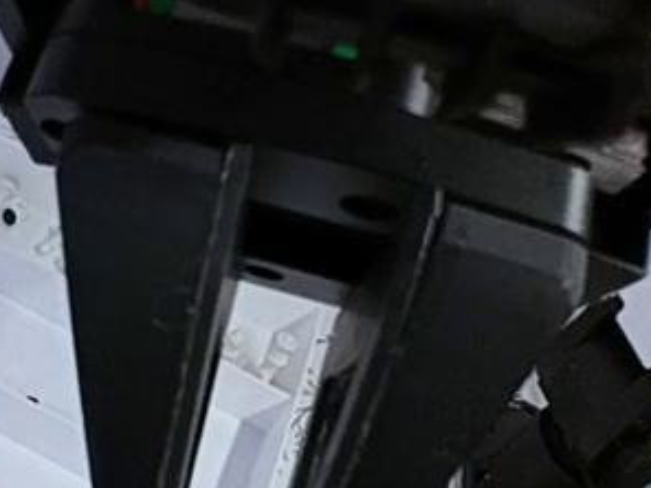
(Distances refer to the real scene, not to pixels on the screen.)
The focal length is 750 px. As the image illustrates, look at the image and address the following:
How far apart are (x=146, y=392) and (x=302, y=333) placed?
379 mm

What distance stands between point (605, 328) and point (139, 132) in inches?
13.22

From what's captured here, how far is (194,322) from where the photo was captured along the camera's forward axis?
0.272ft

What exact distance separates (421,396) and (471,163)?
27mm

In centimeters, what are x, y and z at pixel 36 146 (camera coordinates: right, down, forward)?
(-4.1, -1.5, 10.2)

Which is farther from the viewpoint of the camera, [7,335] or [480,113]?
[7,335]

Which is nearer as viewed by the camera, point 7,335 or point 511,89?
point 511,89

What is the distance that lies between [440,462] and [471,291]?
0.83 inches

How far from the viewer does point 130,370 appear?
8.3 centimetres

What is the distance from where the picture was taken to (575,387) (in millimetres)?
376

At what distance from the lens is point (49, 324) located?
1.224 ft

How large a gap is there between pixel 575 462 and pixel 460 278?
34.5cm

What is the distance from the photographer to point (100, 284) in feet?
0.270

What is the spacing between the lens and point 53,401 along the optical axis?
0.339m

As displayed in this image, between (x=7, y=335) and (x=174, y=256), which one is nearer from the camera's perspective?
(x=174, y=256)

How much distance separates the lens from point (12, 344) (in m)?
0.352

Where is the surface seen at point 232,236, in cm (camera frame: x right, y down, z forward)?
(-1.0, -0.1, 8.4)

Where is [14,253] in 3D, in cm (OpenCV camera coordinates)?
(-17.3, 0.3, 39.5)

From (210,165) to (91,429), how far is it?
0.111ft

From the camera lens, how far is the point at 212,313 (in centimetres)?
8.3

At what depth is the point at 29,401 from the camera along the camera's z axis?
330 mm
